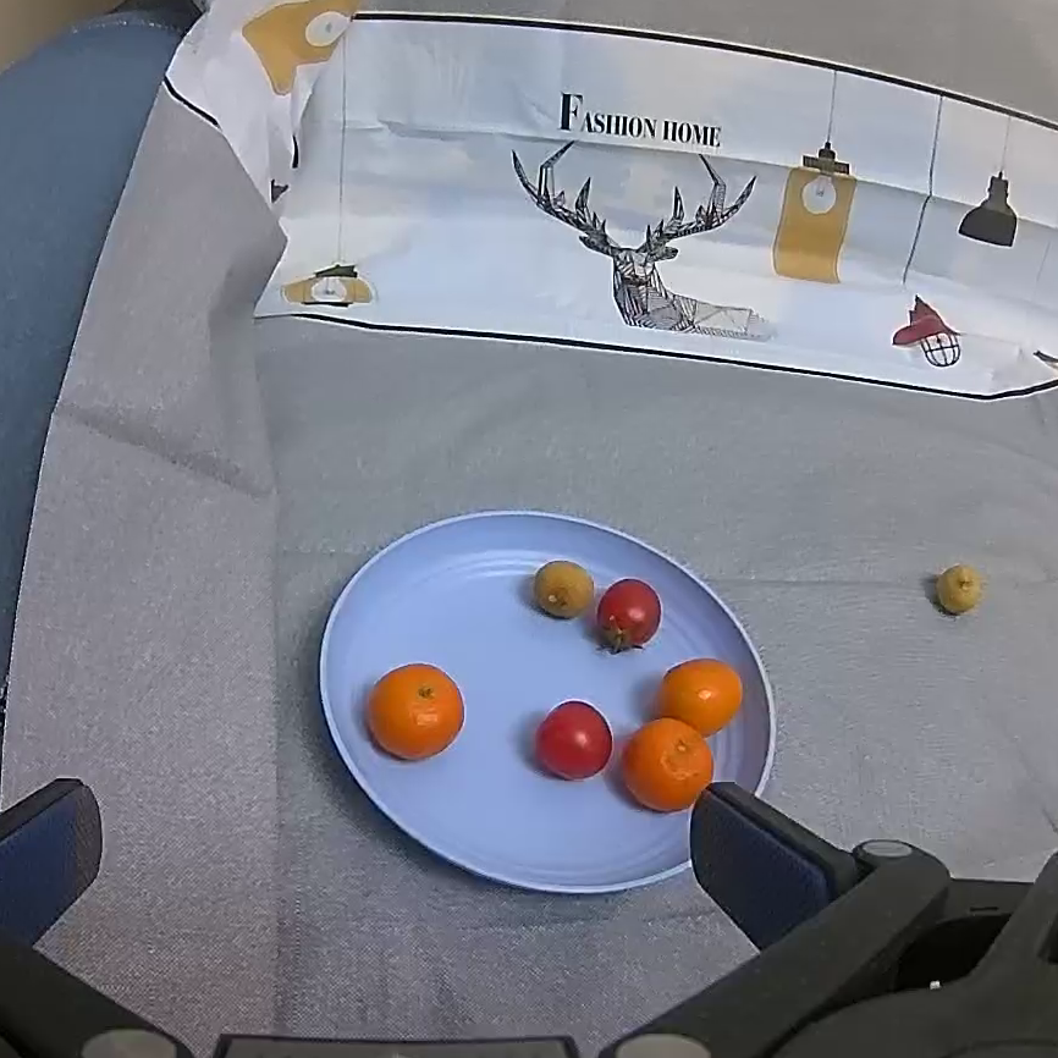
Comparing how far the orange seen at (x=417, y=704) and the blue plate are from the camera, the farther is the blue plate.
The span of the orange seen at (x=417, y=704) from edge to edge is 3.7 cm.
